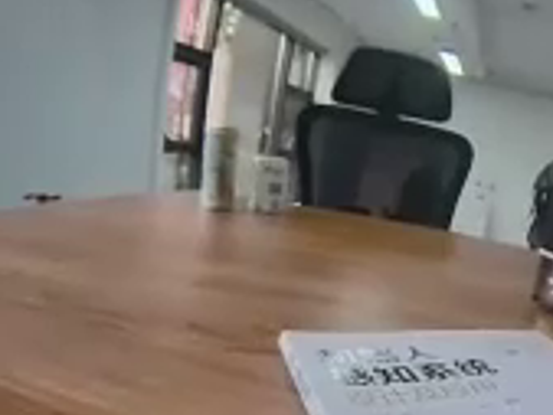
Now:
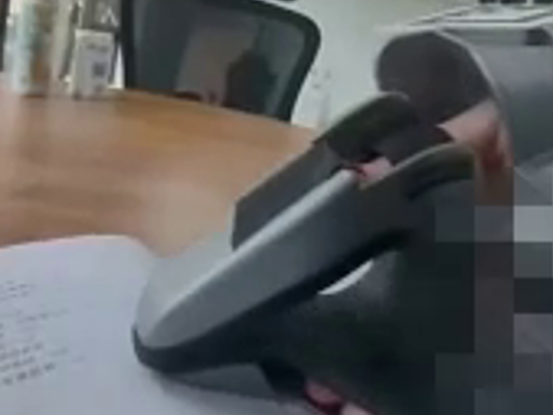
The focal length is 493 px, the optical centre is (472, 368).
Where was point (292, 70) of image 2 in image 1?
[449, 183]
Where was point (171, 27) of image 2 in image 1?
[347, 151]
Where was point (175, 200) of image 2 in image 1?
[329, 295]
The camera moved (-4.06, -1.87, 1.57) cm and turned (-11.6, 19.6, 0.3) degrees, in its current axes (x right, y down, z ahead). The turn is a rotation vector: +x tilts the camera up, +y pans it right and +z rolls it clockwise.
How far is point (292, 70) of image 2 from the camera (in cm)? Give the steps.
Match in image 1: (449, 183)
Lens distortion: too large to triangulate
Estimated depth ≈ 118.3 cm
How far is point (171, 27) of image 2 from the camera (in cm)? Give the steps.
Match in image 1: (347, 151)
Lens distortion: too large to triangulate
Estimated depth ≈ 95.8 cm
